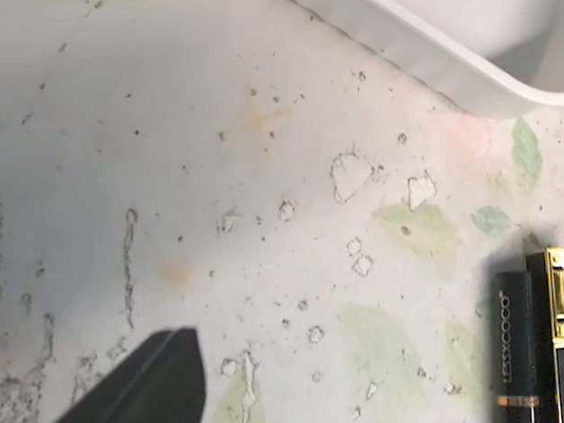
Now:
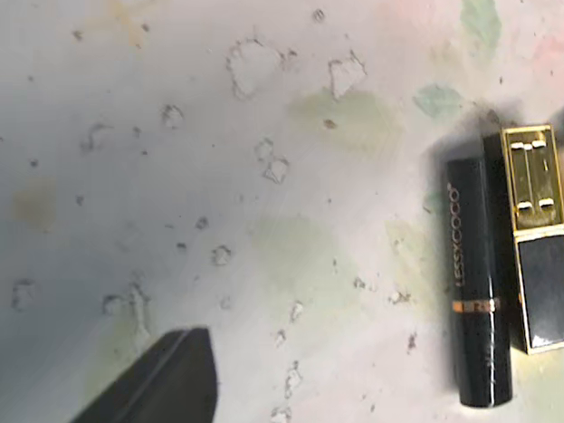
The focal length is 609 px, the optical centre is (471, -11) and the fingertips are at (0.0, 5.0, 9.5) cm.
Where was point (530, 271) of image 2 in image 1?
out of view
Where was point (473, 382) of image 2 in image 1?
out of view
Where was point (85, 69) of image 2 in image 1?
[224, 164]
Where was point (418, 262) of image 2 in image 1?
[469, 359]
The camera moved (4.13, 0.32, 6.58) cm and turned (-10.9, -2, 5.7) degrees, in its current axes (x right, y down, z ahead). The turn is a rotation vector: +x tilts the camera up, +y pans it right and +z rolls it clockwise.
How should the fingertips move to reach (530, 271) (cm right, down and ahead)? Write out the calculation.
Match in image 1: out of view, so can't triangulate
Depth by eye: about 22.2 cm
Right of the camera: about 2.1 cm
Down from the camera: about 9.6 cm
Offset = (right, down, depth) - fingertips = (2.1, 9.6, 22.2) - (0.0, 5.0, 9.5) = (2.1, 4.6, 12.7) cm
Is that point where the fingertips would close? no
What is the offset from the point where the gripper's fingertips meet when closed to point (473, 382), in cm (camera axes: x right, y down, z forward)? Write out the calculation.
Match in image 1: out of view, so can't triangulate
Depth by eye: about 21.3 cm
Right of the camera: about 0.1 cm
Down from the camera: about 12.8 cm
Offset = (right, down, depth) - fingertips = (0.1, 12.8, 21.3) - (0.0, 5.0, 9.5) = (0.1, 7.8, 11.8) cm
Is that point where the fingertips would close? no
